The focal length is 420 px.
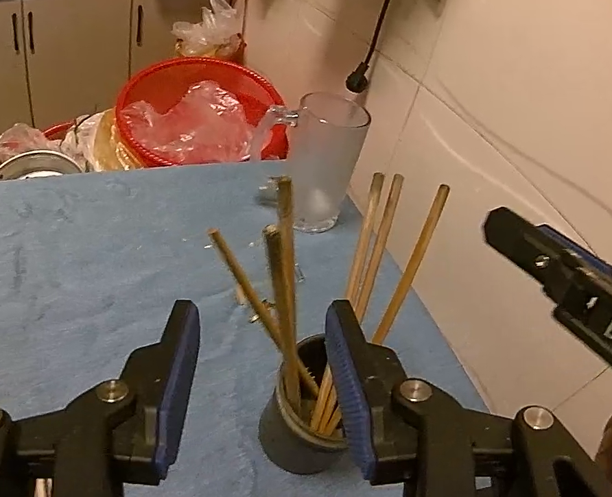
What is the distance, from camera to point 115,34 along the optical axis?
3.727 ft

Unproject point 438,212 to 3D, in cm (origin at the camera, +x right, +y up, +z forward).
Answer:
(8.8, 2.2, 26.9)

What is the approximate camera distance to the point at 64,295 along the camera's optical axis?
1.171 ft

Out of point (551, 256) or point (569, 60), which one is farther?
point (569, 60)

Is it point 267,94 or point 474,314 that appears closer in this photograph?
point 474,314

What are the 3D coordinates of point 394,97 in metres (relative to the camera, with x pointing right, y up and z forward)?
(0.144, 0.235, 0.624)

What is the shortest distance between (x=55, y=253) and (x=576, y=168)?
21.90 inches

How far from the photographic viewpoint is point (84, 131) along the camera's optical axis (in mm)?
765

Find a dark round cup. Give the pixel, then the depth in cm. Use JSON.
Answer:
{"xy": [303, 439], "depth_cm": 24.8}

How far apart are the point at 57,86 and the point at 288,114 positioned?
1.17 m

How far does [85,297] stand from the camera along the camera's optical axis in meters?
0.36

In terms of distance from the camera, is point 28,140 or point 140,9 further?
point 140,9

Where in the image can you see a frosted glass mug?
(327, 158)

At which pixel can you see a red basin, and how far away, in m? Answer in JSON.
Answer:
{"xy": [191, 104], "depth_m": 0.681}

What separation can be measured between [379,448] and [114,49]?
144.3cm

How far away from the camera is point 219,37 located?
1.05 metres

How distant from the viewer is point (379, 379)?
0.307ft

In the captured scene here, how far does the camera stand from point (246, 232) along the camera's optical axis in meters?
0.48

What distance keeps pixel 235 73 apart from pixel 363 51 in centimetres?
30.7

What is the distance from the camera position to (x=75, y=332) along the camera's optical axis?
336 mm
